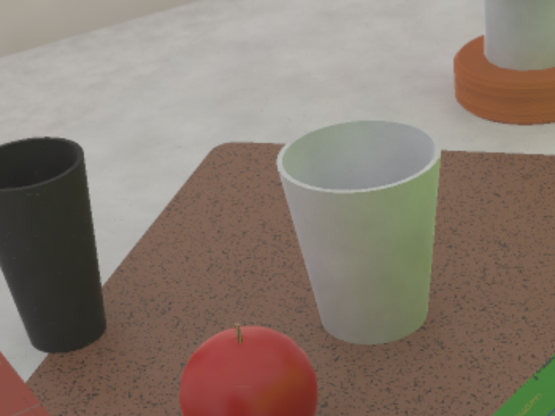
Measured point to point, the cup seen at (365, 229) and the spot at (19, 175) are 21.3cm apart.
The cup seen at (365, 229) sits 65.9cm from the camera.
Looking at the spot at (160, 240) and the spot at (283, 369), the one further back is the spot at (160, 240).
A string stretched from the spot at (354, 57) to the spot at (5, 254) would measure 46.8cm.
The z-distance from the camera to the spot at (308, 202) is 66.3cm.
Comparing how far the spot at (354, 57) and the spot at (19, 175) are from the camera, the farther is the spot at (354, 57).
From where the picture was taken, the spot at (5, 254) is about 70.7cm away.
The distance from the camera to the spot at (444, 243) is 79.6cm.
